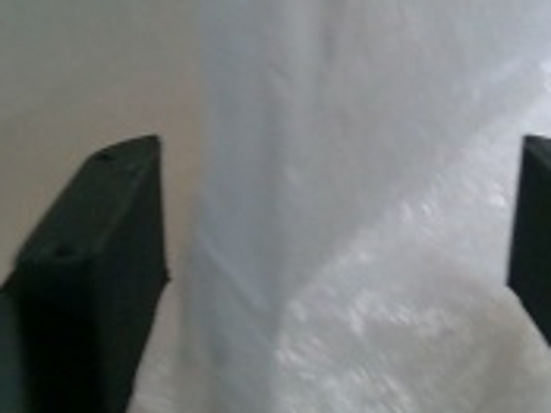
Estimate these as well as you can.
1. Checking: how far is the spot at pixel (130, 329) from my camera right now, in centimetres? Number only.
8.4
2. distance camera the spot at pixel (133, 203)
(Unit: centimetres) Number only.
8.5
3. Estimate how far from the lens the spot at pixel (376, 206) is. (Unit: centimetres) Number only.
13.2
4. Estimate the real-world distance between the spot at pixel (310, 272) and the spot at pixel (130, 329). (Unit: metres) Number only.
0.053
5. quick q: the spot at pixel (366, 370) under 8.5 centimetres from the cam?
No
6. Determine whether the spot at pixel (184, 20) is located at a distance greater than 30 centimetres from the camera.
No
